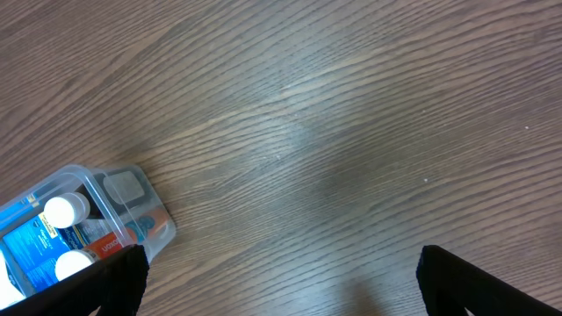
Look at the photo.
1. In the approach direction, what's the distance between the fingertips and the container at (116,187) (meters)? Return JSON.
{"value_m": 0.190}
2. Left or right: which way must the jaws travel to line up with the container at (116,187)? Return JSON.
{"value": "left"}
